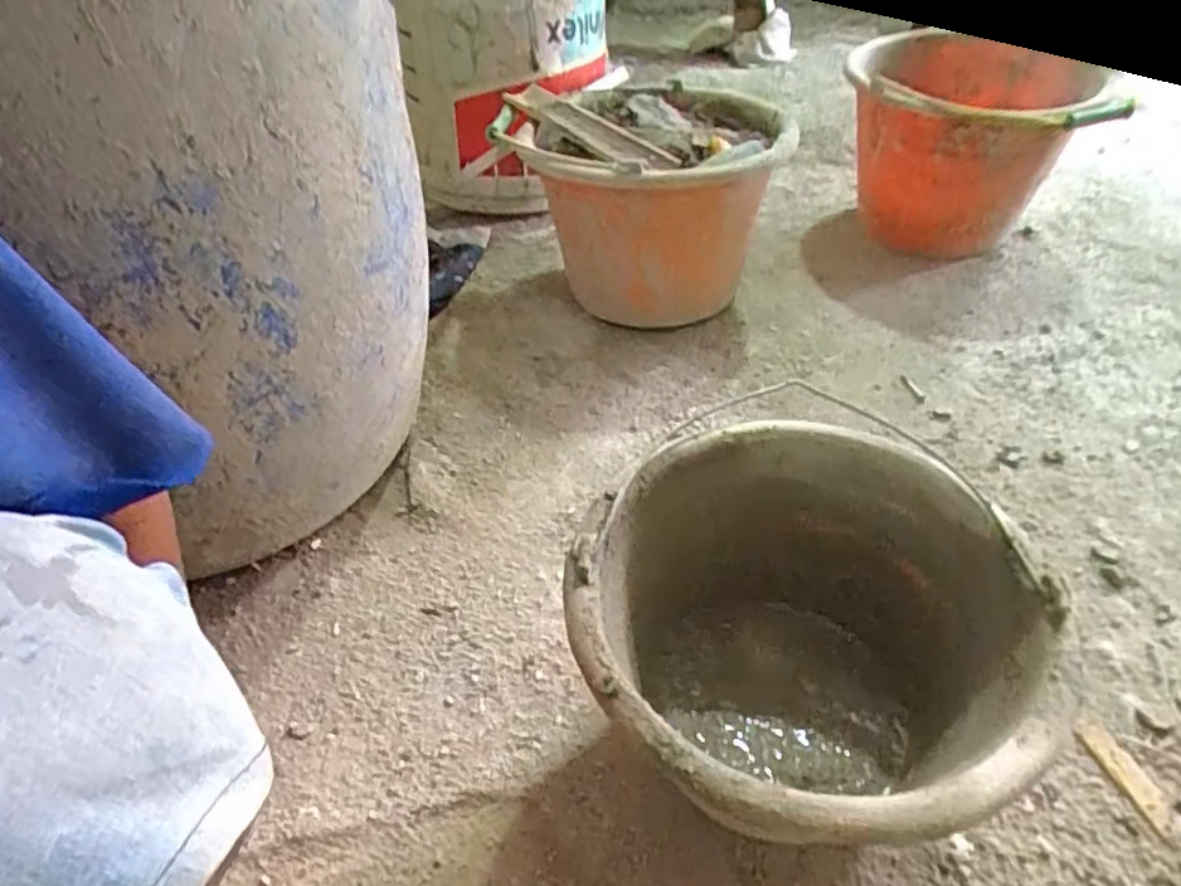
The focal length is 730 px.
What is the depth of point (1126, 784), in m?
0.457
